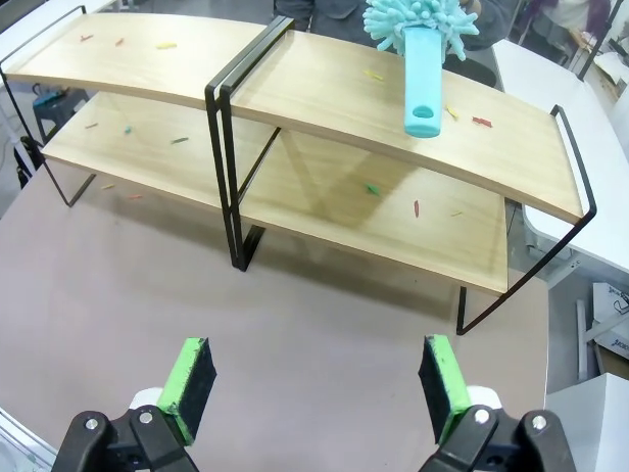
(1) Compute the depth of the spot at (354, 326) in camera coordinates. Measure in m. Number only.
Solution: 0.585
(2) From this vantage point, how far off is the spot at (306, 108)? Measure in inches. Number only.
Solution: 13.7
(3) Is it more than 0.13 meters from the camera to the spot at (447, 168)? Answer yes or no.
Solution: yes
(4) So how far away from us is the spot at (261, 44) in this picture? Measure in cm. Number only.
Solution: 39.1
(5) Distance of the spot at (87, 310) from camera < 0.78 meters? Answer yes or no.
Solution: yes
